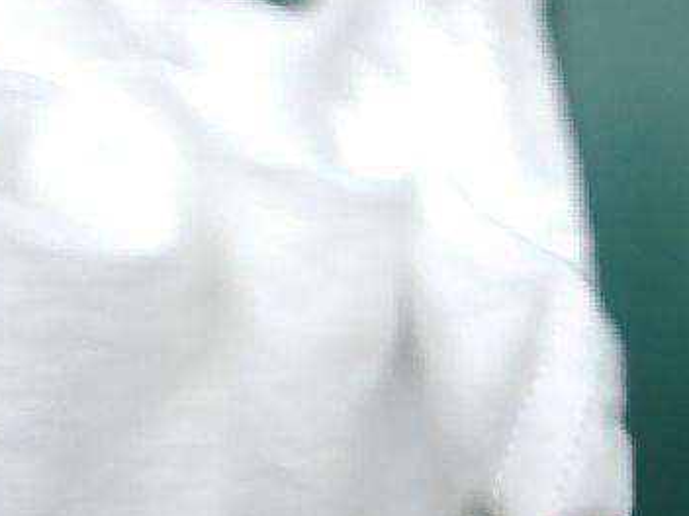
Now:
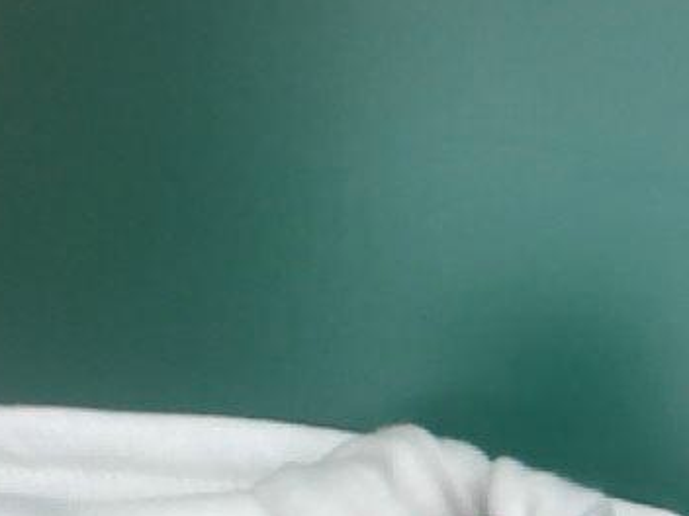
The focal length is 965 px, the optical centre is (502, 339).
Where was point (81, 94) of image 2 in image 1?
out of view
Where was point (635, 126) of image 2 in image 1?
out of view
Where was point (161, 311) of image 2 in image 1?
out of view
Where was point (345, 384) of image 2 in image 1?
out of view
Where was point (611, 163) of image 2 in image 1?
out of view
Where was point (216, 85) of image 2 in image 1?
out of view
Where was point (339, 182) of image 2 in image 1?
out of view
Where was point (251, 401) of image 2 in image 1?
out of view
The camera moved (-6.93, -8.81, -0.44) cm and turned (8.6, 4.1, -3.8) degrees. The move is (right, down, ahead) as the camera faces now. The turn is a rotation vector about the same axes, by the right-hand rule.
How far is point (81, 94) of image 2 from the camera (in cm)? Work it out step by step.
Same point in image 1: out of view, so can't triangulate
Depth by eye: about 17.6 cm
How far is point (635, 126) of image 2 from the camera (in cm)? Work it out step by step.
Same point in image 1: out of view, so can't triangulate
Depth by eye: about 17.0 cm
